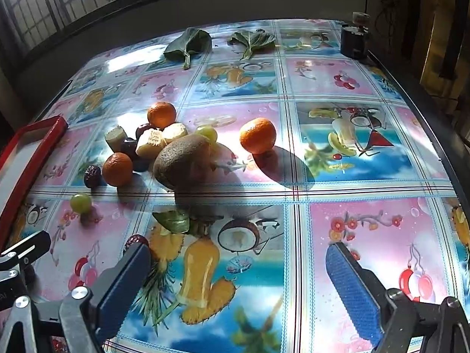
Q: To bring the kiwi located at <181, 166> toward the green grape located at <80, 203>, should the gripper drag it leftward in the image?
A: yes
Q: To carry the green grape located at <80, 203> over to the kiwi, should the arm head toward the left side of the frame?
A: no
